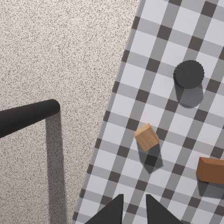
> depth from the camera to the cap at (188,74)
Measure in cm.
20.4 centimetres
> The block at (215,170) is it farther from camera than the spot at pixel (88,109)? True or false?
false
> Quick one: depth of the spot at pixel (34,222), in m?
1.215 metres
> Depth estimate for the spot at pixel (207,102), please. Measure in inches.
8.7 inches
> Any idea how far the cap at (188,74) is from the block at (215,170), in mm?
130 millimetres
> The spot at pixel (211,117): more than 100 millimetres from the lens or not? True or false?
true
